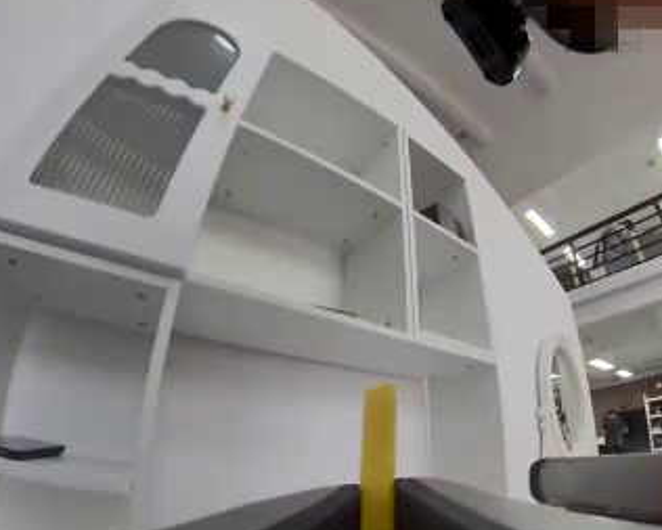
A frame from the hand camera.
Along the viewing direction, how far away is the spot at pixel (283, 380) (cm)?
61.8 cm
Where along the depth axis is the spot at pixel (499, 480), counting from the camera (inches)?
20.4 in
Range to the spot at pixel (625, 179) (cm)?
347.6 cm
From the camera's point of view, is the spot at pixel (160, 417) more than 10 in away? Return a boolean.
true
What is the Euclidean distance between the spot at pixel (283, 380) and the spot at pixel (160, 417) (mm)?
252 mm
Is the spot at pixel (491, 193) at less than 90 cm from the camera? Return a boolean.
false
